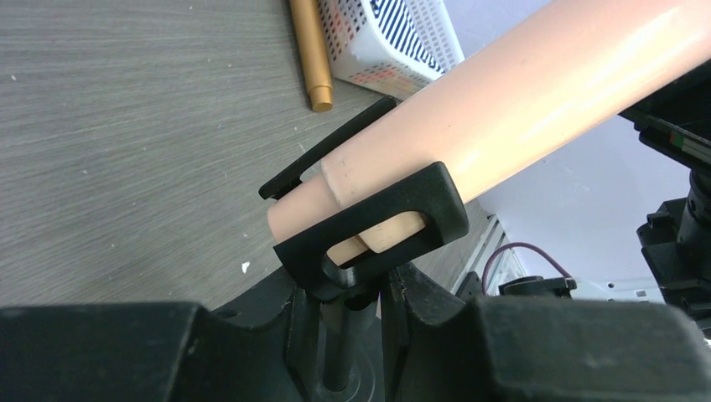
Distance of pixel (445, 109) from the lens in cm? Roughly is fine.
9 centimeters

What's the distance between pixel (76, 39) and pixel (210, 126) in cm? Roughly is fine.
11 centimeters

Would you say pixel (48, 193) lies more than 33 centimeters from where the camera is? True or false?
False

